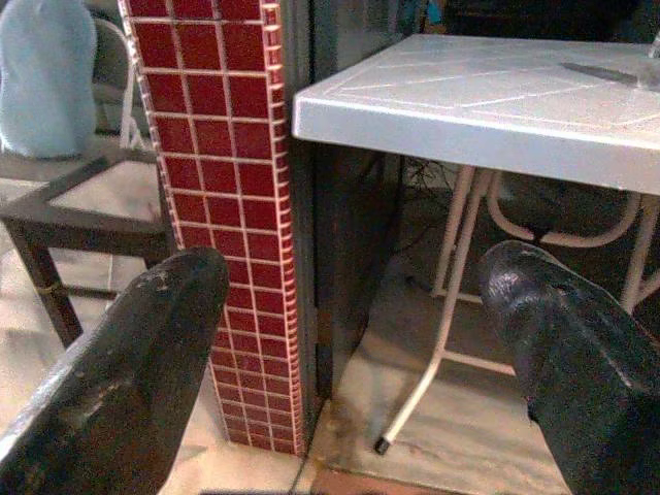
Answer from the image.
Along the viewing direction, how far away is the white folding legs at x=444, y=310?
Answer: Its depth is about 88.7 centimeters.
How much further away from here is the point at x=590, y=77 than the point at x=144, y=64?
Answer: Around 12.7 centimeters deeper.
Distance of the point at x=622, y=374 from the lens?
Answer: Around 6.0 centimeters.
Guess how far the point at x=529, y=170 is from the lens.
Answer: The point at x=529, y=170 sits about 38.5 centimeters away.
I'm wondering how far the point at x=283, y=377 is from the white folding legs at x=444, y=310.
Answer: Looks like 37.0 centimeters.
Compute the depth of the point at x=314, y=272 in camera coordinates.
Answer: Roughly 71.1 centimeters from the viewpoint.
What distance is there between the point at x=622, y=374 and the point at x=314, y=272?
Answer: It's about 65.5 centimeters.
